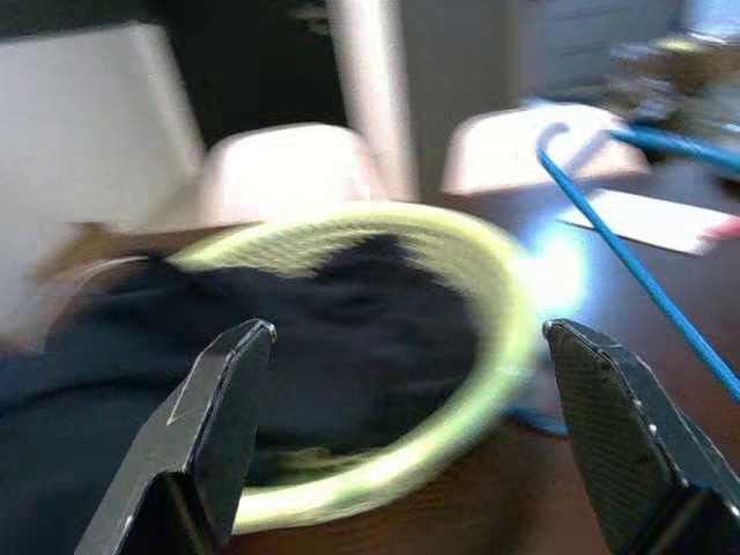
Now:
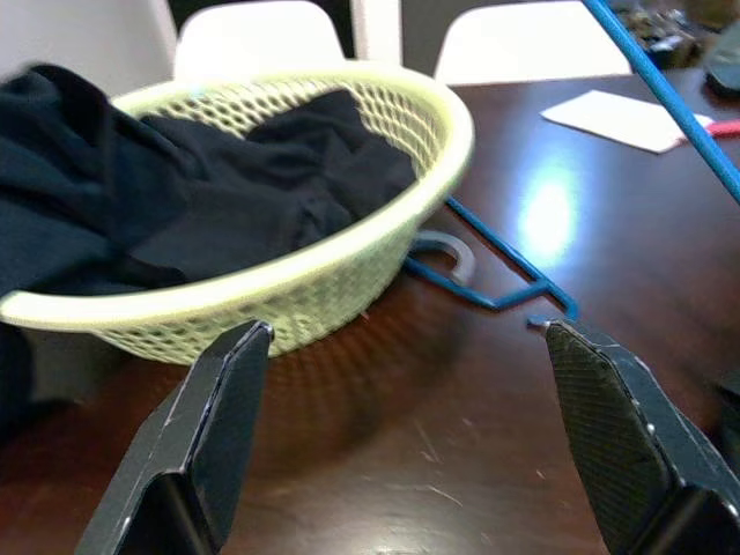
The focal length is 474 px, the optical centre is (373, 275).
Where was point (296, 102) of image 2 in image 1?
[345, 241]
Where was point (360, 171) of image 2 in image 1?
[420, 309]
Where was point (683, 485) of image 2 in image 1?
on the gripper
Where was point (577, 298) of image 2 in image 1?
hidden
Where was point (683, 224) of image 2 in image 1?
[730, 328]
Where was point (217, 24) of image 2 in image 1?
[248, 157]
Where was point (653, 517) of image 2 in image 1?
on the gripper
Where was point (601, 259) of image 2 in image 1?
hidden
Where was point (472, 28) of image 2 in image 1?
[481, 139]
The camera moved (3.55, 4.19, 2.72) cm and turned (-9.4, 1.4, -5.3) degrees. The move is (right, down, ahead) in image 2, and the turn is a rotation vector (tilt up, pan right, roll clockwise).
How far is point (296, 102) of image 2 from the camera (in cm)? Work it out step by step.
Same point in image 1: (345, 241)
Lens distortion: small
Without the rotation = (345, 241) rotated by (9.4, -1.4, 5.3) degrees = (339, 158)
Disparity in y = 158 - 102 = 56 px
Pixels from centre = 158 - 275 = -117 px
Depth = (focal length × move down - pixels from centre × move ahead) / disparity = (474 × 4.19 - (-117) × 2.72) / 56 = (1986.06 - (-318.24)) / 56 = 2304.3 / 56 = 41.1 cm
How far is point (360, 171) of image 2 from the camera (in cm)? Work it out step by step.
Same point in image 1: (420, 309)
Lens distortion: small
Without the rotation = (420, 309) rotated by (9.4, -1.4, 5.3) degrees = (409, 235)
Disparity in y = 235 - 171 = 64 px
Pixels from centre = 235 - 275 = -40 px
Depth = (focal length × move down - pixels from centre × move ahead) / disparity = (474 × 4.19 - (-40) × 2.72) / 64 = (1986.06 - (-108.8)) / 64 = 2094.86 / 64 = 32.7 cm
